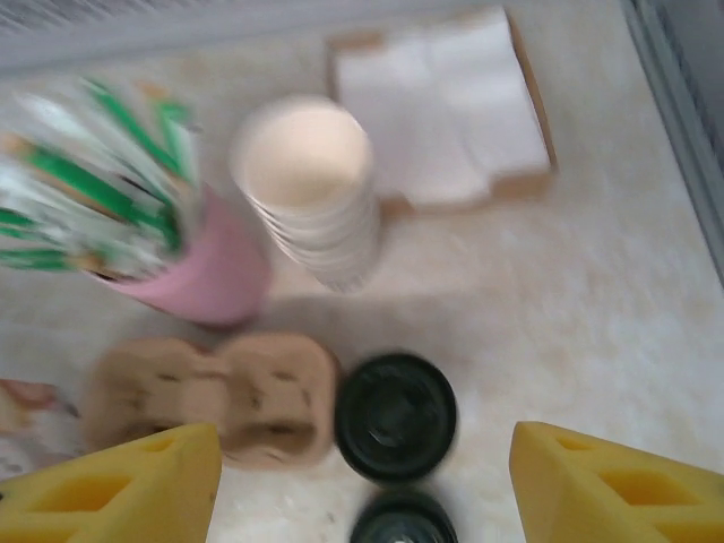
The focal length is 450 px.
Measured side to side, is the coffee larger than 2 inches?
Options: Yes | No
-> Yes
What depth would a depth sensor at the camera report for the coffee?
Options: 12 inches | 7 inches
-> 12 inches
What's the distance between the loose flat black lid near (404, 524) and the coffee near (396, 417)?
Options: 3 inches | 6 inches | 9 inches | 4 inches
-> 4 inches
